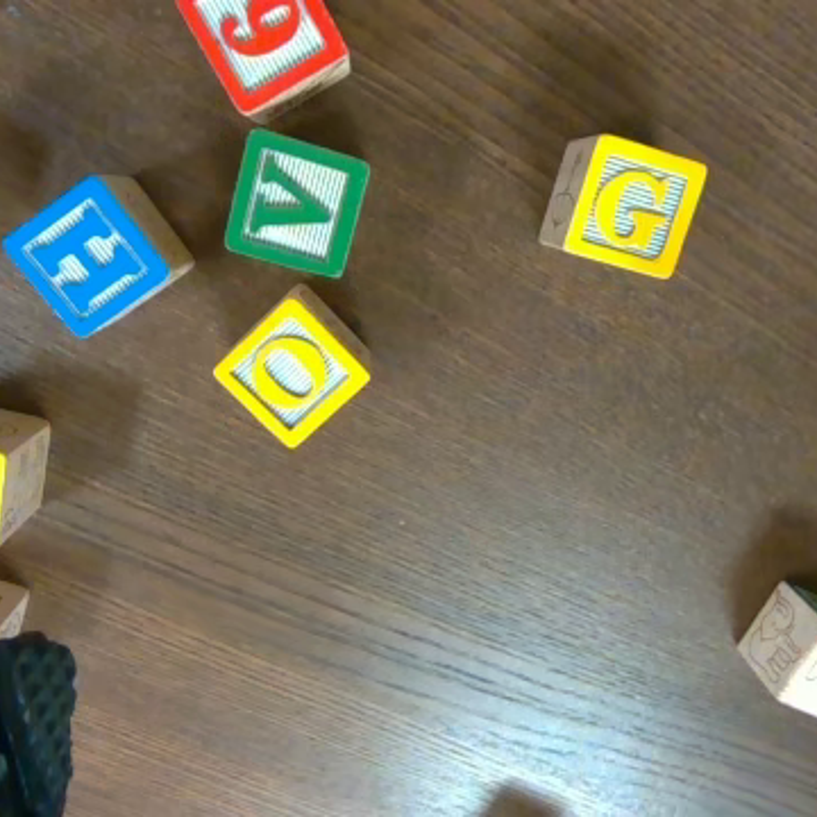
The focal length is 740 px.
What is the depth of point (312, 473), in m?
0.234
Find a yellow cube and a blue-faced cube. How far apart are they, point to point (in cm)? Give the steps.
Yellow cube: pixel (293, 366), depth ≈ 19.3 cm
Blue-faced cube: pixel (98, 250), depth ≈ 18.0 cm
Difference across the image ≈ 5.3 cm
Depth difference = 19.3 − 18.0 = 1.3 cm
Total distance = √(difference across the image² + depth difference²) = √(5.3² + 1.3²) = 5.5 cm
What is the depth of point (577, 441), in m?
0.238
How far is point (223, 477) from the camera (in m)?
0.232
